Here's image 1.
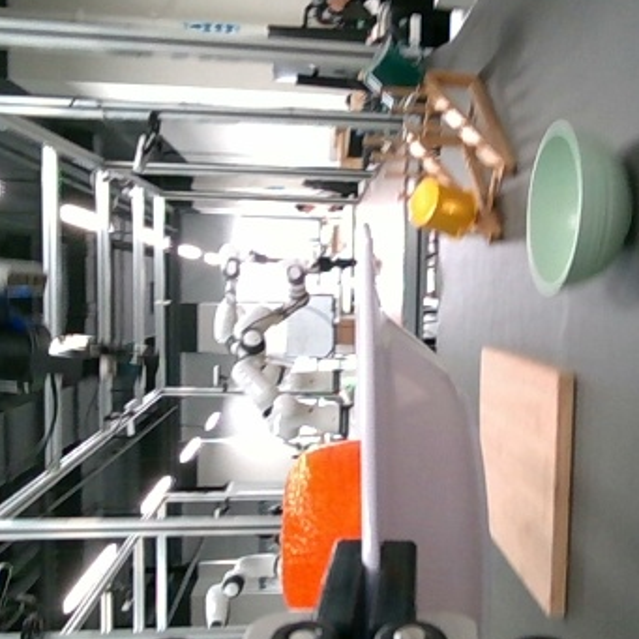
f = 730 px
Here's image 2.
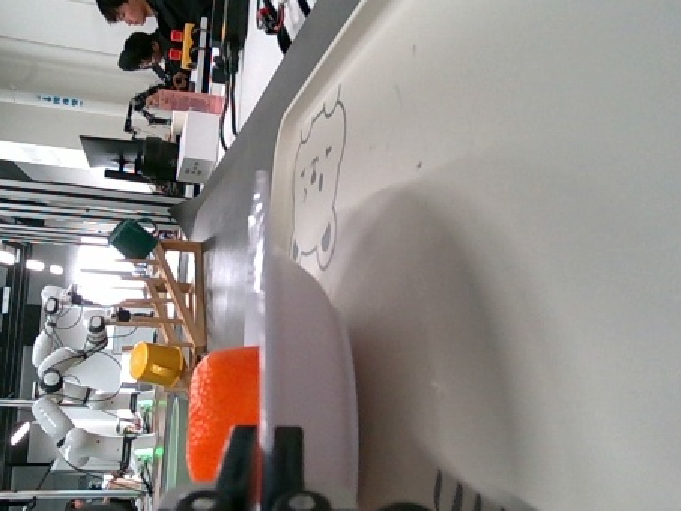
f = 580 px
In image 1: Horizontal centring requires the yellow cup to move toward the left.
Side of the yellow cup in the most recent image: left.
